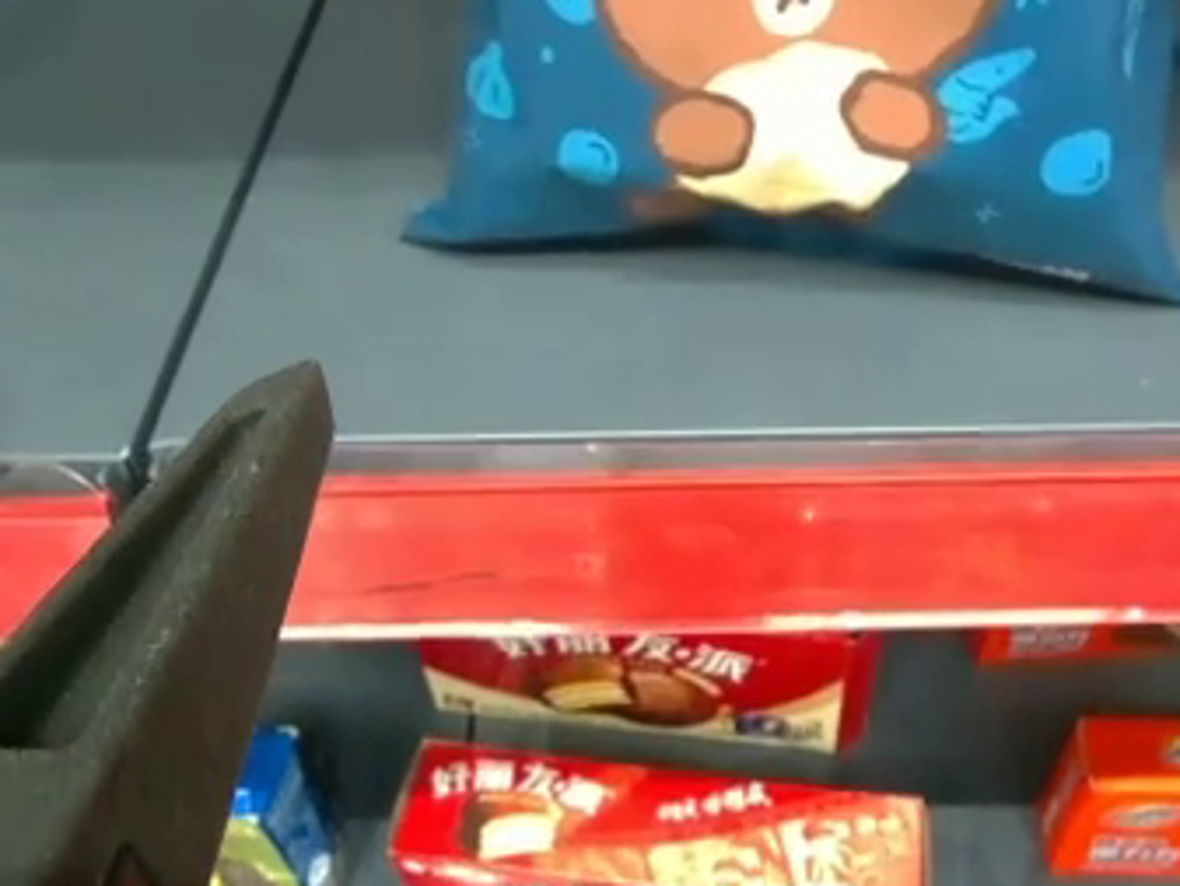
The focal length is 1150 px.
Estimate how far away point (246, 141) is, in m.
0.340
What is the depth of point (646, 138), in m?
0.266
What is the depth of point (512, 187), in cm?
28.6
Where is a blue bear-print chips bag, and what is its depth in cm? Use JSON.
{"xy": [821, 22], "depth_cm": 25.0}
